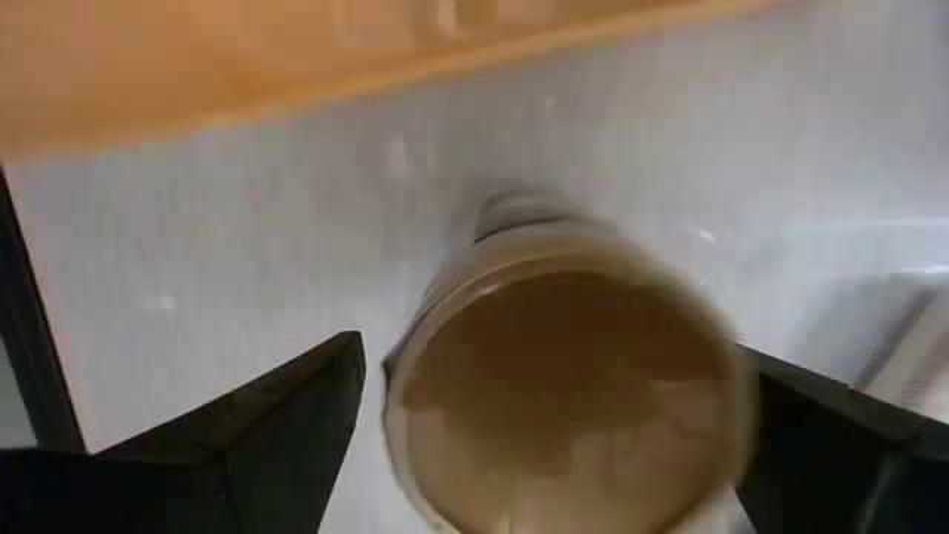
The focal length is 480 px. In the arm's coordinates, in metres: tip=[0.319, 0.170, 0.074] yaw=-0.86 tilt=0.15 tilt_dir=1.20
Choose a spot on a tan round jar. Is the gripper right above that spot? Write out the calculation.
Tan round jar: pixel (570, 377)
Going straight down, the gripper lands at: (525, 350)
Error right in the image ≈ 0.007 m
Error up in the image ≈ 0.006 m (as if seen from straight overhead; perspective puts the point's pixel below the landing spot)
Image right, in the arm's axes = (cos(yaw), sin(yaw)) = (cos(-0.86), sin(-0.86)) = (0.652, -0.758)
Image up, in the arm's axes = (-sin(yaw), cos(yaw)) = (0.758, 0.652)
Move = error right × image right + error up × image up = 0.007 × (0.652, -0.758) + 0.006 × (0.758, 0.652) = (0.009, -0.001) m
Target = tip + move = (0.319, 0.170) + (0.009, -0.001) = (0.328, 0.169) m
Distance to move = √(0.009² + (-0.001)²) = 0.009 m
Lined up (within 0.02 m)? 0.009 < 0.02, so yes
